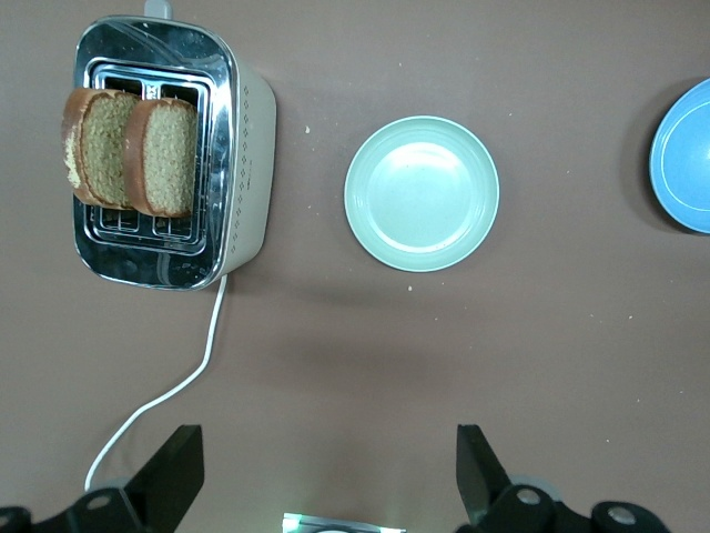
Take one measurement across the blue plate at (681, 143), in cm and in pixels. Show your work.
Physical size ≈ 15.3 cm
Edges: (680, 99), (680, 221)
Size in the image = 221 - 99 = 122 px
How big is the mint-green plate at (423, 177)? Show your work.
Physical size ≈ 19.8 cm
Edges: (421, 117), (421, 271)
Size in the image = 271 - 117 = 154 px
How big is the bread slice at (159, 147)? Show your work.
Physical size ≈ 10.1 cm
Edges: (156, 216), (162, 98)
Size in the image = sqrt((162 - 156)^2 + (216 - 98)^2) = 118 px
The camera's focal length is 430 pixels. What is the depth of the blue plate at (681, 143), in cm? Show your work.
Depth = focal length * physical size / size in the image = 430 * 15.3 / 122 = 53.9 cm
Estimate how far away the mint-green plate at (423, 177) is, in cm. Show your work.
Depth = focal length * physical size / size in the image = 430 * 19.8 / 154 = 55.3 cm
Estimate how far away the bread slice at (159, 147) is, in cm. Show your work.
Depth = focal length * physical size / size in the image = 430 * 10.1 / 118 = 36.8 cm
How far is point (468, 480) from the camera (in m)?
0.13
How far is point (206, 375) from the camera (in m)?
0.64
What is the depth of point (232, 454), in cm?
66.3
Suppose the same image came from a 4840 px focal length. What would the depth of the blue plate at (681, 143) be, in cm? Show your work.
Depth = focal length * physical size / size in the image = 4840 * 15.3 / 122 = 607.0 cm
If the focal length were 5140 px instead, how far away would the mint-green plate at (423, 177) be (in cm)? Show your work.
Depth = focal length * physical size / size in the image = 5140 * 19.8 / 154 = 660.9 cm
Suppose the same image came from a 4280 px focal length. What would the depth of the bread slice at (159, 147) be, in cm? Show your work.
Depth = focal length * physical size / size in the image = 4280 * 10.1 / 118 = 366.3 cm
